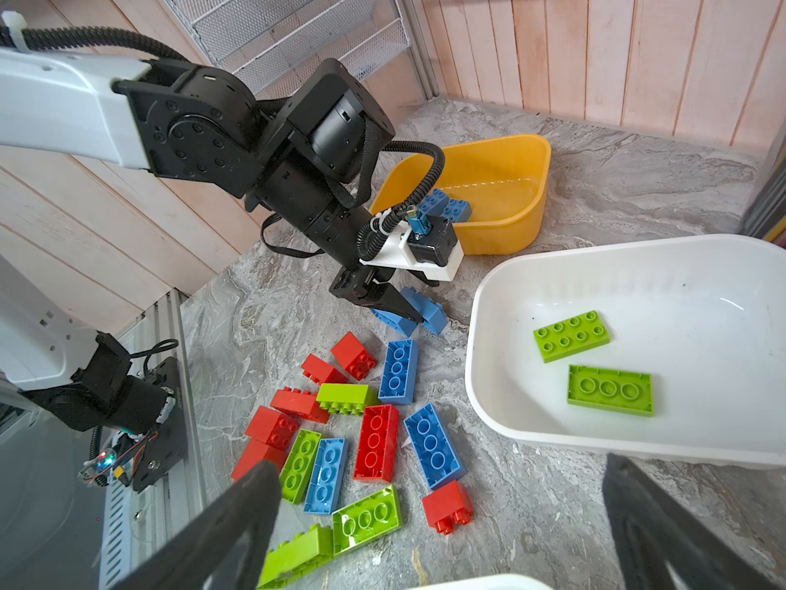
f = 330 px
Prompt: Straight-line from the fingertips, is the white tub at pixel (752, 245) further than 25 inches away? True or false?
Response: False.

Prompt: Is it left or right that the yellow tub at pixel (518, 230) needs to move in order to be horizontally centred in the image?
Response: Left.

Prompt: Which is it for the on-edge blue brick at pixel (431, 311) to reach the white tub at pixel (752, 245): farther from the camera, or closer to it?
Response: Closer.

Prompt: The yellow tub at pixel (518, 230) is where the white tub at pixel (752, 245) needs to go. Does it have to move closer to the camera or farther from the camera?
Response: Farther.

Prompt: To reach the on-edge blue brick at pixel (431, 311), does the white tub at pixel (752, 245) need to go left or right, judging by the image?
Response: Left.

